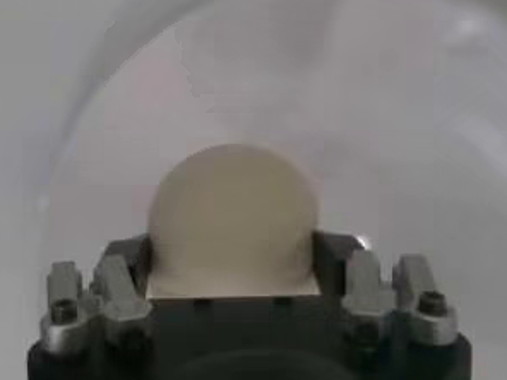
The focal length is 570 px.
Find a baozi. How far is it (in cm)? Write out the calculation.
Location: (232, 214)
Edges: (148, 221), (317, 221)
Apparent span = 317 - 148 = 169 px
Physical span ≈ 7.0 cm
Distance from the camera = focal length × physical span / apparent span = 570 × 7.0 / 169 = 23.6 cm
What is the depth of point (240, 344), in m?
0.144
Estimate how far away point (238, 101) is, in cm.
29.9
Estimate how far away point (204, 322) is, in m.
0.156
